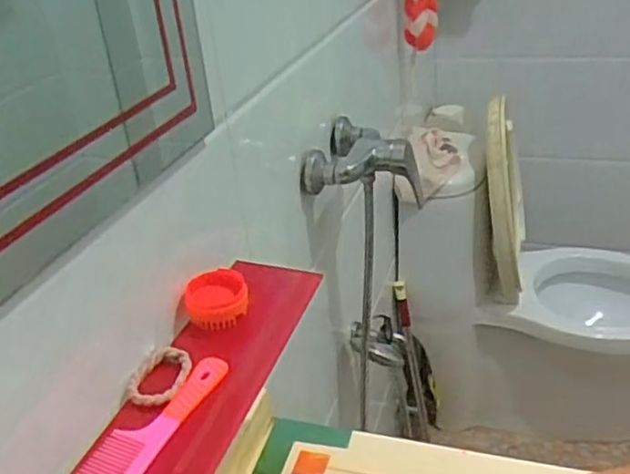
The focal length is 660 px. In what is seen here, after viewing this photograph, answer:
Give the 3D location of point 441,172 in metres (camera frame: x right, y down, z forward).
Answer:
(0.282, -0.144, 1.465)

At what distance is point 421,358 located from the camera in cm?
162.8

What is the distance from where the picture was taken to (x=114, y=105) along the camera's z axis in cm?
222.3

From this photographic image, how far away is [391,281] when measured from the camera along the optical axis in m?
1.54

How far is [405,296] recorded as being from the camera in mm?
1545

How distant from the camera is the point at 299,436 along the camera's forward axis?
80.2cm

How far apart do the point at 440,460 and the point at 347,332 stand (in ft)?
1.69

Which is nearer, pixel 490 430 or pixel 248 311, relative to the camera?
pixel 248 311

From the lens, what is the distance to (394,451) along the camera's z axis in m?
0.75

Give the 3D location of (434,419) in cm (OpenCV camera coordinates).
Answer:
(31.2, 47.6, 170.8)

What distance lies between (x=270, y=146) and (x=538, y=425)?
111.1 cm

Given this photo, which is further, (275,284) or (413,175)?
(413,175)

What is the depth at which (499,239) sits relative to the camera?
1.54 metres

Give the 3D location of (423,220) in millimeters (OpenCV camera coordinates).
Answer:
(245, -38, 1478)

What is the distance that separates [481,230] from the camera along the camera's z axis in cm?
151.8

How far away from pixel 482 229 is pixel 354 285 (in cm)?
45.0

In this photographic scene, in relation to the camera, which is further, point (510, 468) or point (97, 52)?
point (97, 52)

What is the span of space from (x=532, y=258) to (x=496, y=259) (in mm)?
192

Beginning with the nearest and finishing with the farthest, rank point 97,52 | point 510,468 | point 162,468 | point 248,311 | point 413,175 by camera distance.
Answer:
point 162,468
point 248,311
point 510,468
point 413,175
point 97,52

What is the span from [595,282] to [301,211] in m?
1.09

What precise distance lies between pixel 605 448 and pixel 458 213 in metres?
0.73

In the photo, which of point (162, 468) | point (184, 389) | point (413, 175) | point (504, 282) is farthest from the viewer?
point (504, 282)

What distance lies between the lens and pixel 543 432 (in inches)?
66.00
